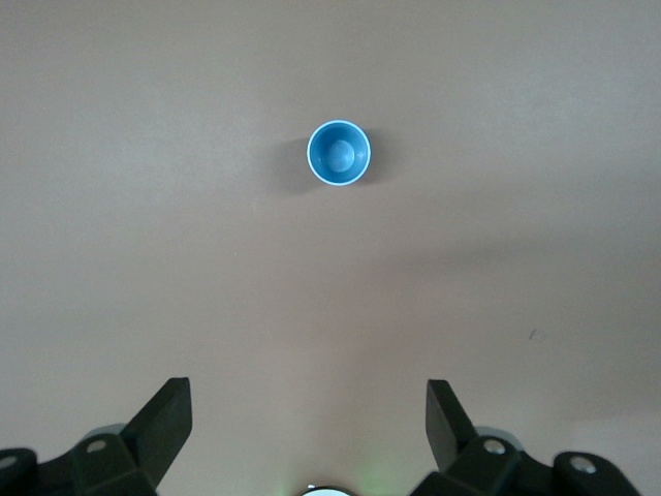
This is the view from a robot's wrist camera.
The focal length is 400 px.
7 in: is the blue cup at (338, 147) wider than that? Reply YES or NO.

NO.

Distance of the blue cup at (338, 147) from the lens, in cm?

I'd estimate 57.2 cm.

